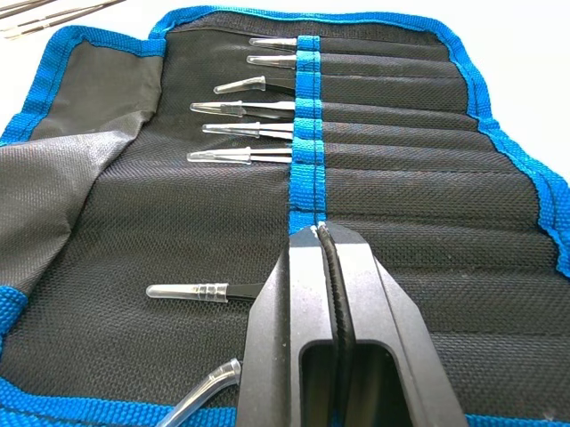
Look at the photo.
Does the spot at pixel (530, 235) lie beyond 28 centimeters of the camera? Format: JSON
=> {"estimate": false}
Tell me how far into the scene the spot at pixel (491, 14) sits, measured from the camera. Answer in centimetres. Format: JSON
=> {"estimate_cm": 24.7}
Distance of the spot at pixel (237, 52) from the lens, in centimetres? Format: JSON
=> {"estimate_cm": 18.9}
